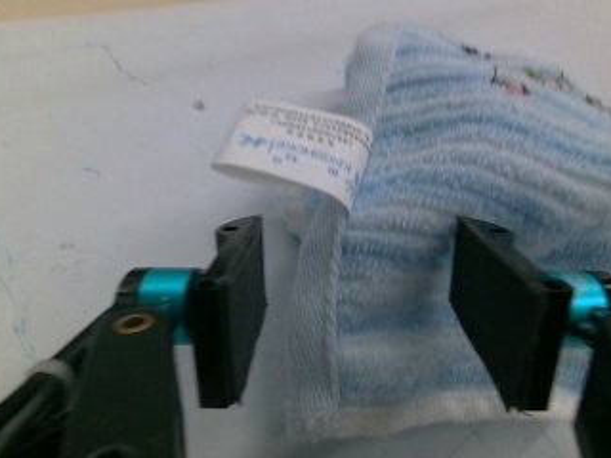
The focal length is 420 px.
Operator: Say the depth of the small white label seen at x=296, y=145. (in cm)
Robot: roughly 10.3 cm
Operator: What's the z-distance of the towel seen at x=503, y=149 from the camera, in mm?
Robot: roughly 102 mm
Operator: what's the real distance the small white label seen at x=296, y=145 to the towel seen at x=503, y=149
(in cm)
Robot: roughly 5.1 cm
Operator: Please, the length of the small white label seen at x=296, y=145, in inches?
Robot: roughly 1.3 in
